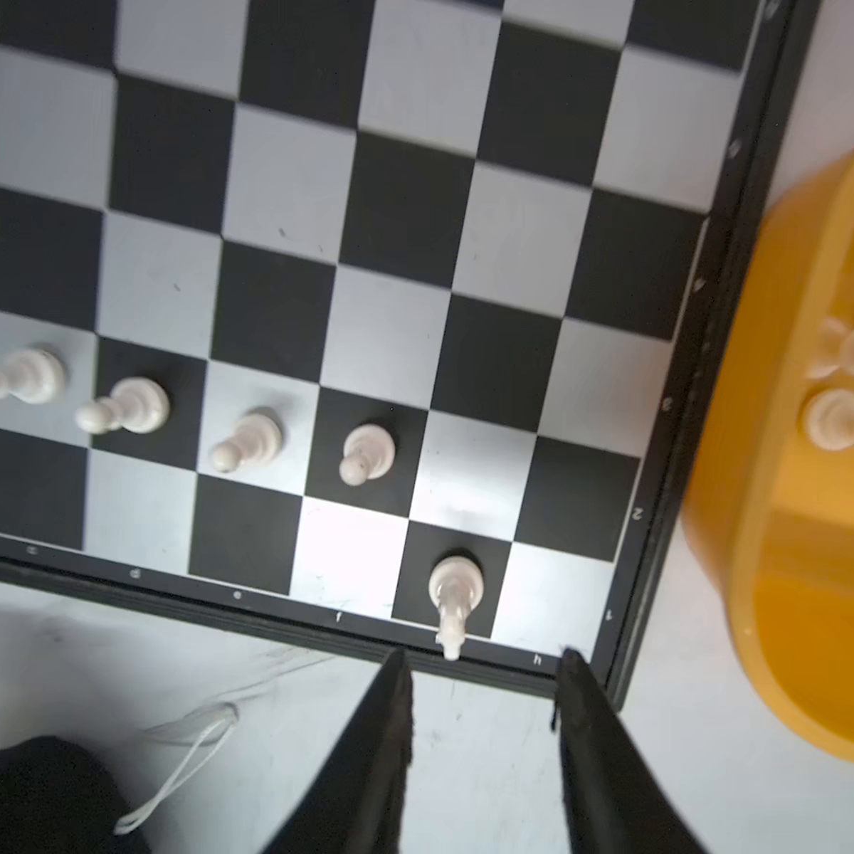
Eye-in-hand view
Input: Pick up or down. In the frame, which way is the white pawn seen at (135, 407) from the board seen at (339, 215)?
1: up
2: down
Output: 2
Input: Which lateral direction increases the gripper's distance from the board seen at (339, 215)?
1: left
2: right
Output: 2
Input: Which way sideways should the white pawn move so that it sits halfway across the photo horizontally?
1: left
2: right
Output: 2
